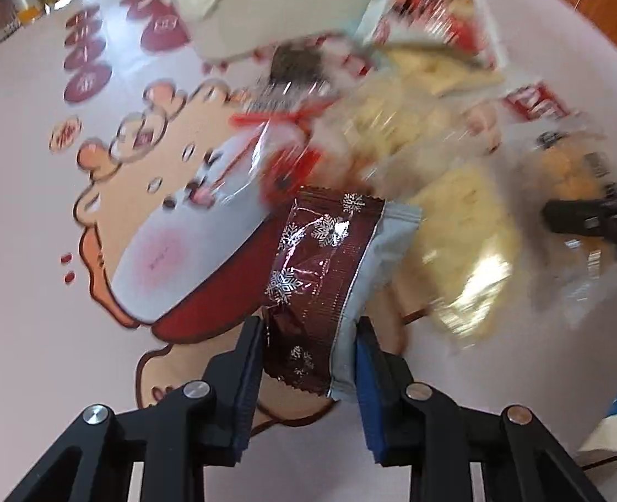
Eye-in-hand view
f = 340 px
The point at (67, 52) appears at a camera distance of 27 centimetres.
The distance from the camera to the point at (46, 334) comes out to 16 centimetres.
In camera coordinates, the point at (106, 284) has a depth of 18 centimetres.
Seen from the camera, the point at (92, 49) lies at a depth of 27 centimetres.
The distance between the lens and the point at (318, 227) is 12 centimetres.
